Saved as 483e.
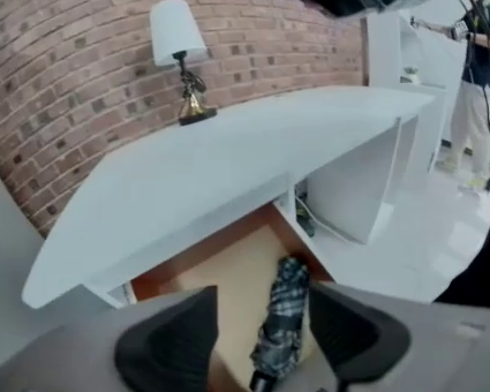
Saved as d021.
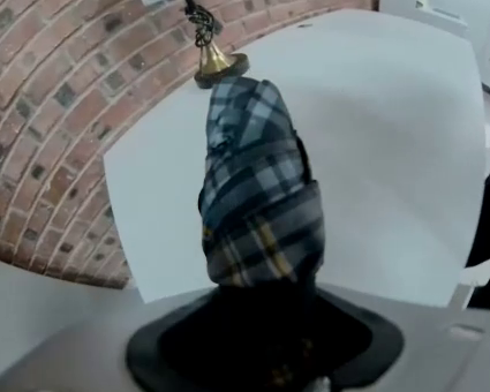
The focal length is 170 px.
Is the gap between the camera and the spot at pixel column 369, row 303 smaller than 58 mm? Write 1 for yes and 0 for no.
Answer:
0
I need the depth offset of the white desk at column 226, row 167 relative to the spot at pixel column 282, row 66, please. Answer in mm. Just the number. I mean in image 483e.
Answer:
-521
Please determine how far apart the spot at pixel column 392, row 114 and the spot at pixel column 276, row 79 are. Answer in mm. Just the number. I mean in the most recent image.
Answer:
210
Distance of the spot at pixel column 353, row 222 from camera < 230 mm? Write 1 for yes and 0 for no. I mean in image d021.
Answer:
1
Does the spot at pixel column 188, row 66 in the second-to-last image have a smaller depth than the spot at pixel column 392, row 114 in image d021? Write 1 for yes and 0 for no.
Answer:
0
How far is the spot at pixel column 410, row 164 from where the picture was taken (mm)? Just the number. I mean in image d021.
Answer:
146
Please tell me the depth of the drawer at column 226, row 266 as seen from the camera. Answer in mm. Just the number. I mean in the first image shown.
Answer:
310
